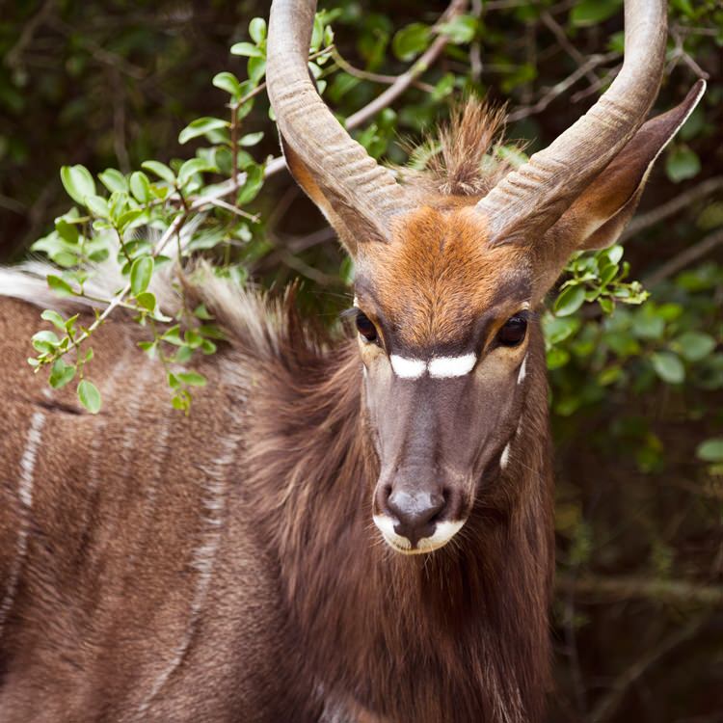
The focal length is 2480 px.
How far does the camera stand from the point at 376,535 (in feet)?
25.0

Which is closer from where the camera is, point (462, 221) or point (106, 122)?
point (462, 221)

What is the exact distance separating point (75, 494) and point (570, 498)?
647 cm

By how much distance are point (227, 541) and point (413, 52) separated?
2383 millimetres

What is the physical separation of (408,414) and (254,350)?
8.24 ft

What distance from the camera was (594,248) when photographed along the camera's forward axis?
7.80 meters

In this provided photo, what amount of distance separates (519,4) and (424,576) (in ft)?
12.3

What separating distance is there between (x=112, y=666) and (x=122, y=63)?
17.8 feet

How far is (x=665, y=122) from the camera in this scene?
7551mm

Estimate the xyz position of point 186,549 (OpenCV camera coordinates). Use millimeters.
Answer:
(-591, 637, 8375)

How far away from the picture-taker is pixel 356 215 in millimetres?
7242

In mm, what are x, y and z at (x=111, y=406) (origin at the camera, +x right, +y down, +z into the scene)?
(-890, 159, 8812)

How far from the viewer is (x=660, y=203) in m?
13.1

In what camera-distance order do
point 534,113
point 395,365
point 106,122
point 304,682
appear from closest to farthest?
point 395,365
point 304,682
point 534,113
point 106,122

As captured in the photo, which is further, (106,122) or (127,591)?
(106,122)

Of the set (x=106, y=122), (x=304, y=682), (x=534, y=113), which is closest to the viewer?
(x=304, y=682)

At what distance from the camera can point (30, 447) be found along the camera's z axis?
871cm

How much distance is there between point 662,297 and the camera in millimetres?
10922

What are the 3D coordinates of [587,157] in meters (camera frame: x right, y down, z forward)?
(0.64, -0.58, 7.04)

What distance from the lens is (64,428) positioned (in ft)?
28.7

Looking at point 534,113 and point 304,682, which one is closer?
point 304,682

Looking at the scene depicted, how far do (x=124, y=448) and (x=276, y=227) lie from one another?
5.99m

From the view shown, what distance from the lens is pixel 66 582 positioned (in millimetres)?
8539
